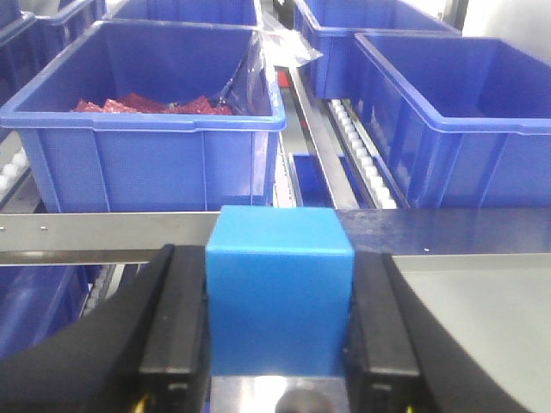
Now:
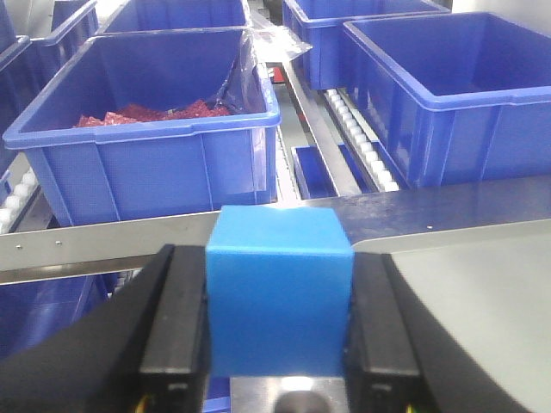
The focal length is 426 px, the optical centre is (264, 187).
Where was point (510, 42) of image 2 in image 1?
[519, 71]
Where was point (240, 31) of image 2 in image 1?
[250, 31]
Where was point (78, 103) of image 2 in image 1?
[78, 87]
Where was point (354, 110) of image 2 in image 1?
[357, 123]
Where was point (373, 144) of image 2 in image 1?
[373, 159]
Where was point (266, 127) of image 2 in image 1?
[270, 131]
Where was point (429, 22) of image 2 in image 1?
[440, 43]
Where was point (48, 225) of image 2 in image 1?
[35, 210]
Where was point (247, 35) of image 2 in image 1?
[257, 36]
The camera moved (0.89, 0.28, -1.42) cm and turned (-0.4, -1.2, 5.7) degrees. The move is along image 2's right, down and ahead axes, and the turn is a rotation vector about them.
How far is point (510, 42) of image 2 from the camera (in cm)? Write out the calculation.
In image 1: (519, 71)
Lens distortion: small
Corrected for the turn = (519, 71) rotated by (0.4, 1.2, -5.7) degrees = (519, 41)
Shift in x = 519 - 510 = 9 px, too small to triangulate
Depth ≈ 86.8 cm
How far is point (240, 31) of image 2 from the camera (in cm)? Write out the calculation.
In image 1: (250, 31)
Lens distortion: small
Corrected for the turn = (250, 31) rotated by (0.4, 1.2, -5.7) degrees = (243, 29)
Shift in x = 243 - 240 = 3 px, too small to triangulate
Depth ≈ 89.2 cm
